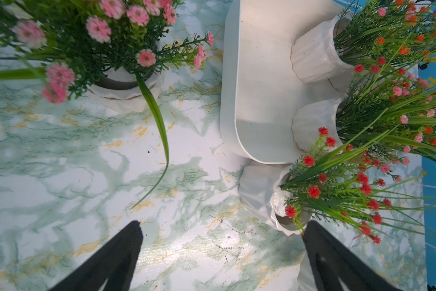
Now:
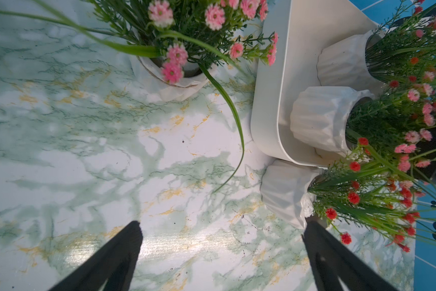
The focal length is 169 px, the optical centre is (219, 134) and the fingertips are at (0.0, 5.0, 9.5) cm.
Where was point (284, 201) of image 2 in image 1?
[257, 202]
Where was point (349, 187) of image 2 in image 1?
[318, 181]
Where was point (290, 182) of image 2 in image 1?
[262, 182]
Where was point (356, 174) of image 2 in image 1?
[318, 168]
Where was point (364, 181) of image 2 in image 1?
[333, 173]
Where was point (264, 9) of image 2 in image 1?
[170, 12]
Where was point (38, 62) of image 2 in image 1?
out of view
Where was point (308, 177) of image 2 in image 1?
[277, 175]
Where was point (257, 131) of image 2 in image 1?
[224, 133]
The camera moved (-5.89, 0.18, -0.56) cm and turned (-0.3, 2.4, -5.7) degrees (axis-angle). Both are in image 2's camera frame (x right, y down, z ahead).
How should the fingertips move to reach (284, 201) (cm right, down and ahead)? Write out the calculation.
Same point in image 1: (257, 202)
Lens distortion: small
Without the rotation = (257, 202) rotated by (0.3, -2.4, 5.7) degrees = (243, 204)
Parallax in x = 243 - 284 = -41 px
Pixels from centre = 243 - 219 = 24 px
Depth = (focal length · move right - pixels from centre · move ahead) / parallax = (169 · (-5.89) - 24 · (-0.56)) / (-41) = (-995.41 - (-13.44)) / (-41) = -981.97 / (-41) = 24.0 cm
Right of the camera ≈ 9.2 cm
Down from the camera ≈ 8.9 cm
Offset = (right, down, depth) - fingertips = (9.2, 8.9, 24.0) - (0.0, 5.0, 9.5) = (9.2, 3.9, 14.5) cm
Would the fingertips close on that exact spot? no
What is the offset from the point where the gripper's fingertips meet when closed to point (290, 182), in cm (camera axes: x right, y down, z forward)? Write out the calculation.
Same point in image 1: (262, 182)
Lens distortion: small
Without the rotation = (262, 182) rotated by (0.3, -2.4, 5.7) degrees = (250, 184)
Parallax in x = 250 - 290 = -40 px
Pixels from centre = 250 - 219 = 31 px
Depth = (focal length · move right - pixels from centre · move ahead) / parallax = (169 · (-5.89) - 31 · (-0.56)) / (-40) = (-995.41 - (-17.36)) / (-40) = -978.05 / (-40) = 24.5 cm
Right of the camera ≈ 10.3 cm
Down from the camera ≈ 6.4 cm
Offset = (right, down, depth) - fingertips = (10.3, 6.4, 24.5) - (0.0, 5.0, 9.5) = (10.3, 1.4, 15.0) cm
Would the fingertips close on that exact spot? no
